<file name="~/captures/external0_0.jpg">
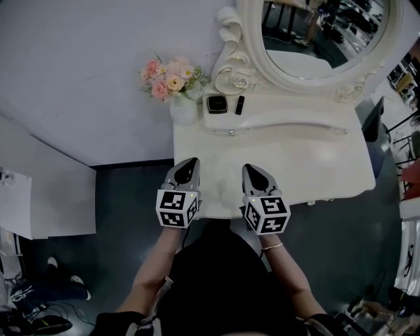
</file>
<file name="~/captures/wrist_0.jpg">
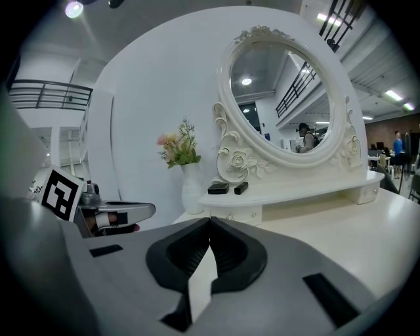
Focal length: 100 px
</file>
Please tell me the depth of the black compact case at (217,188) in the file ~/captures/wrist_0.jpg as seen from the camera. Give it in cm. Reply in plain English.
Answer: That's 31.4 cm.
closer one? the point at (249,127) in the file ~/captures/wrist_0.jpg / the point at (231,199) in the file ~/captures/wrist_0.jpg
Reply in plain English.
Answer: The point at (231,199) in the file ~/captures/wrist_0.jpg is nearer.
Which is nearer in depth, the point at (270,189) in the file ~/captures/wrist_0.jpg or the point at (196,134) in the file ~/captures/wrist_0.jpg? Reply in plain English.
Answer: Going with the point at (270,189) in the file ~/captures/wrist_0.jpg.
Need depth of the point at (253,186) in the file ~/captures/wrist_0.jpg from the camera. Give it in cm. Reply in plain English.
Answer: 33.0 cm from the camera.
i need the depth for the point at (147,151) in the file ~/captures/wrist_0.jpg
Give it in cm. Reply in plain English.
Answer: That's 54.6 cm.
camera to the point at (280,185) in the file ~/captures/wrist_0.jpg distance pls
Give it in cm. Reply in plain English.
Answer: I'd estimate 30.2 cm.
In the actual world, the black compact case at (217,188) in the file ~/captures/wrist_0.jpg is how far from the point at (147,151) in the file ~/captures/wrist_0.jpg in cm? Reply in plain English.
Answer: Best guess: 50.1 cm.
